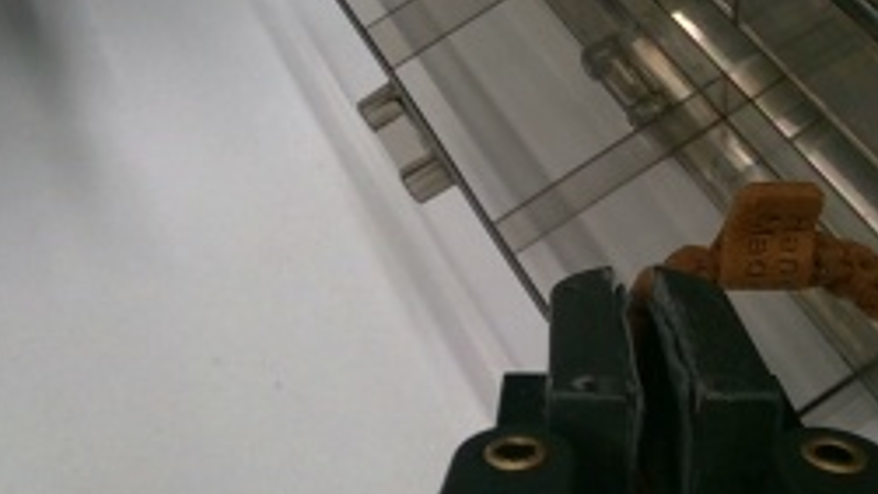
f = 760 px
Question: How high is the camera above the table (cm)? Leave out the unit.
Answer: 20.3

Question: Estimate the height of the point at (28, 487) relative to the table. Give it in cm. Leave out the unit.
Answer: 0.0

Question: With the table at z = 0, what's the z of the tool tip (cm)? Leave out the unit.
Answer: 9.7

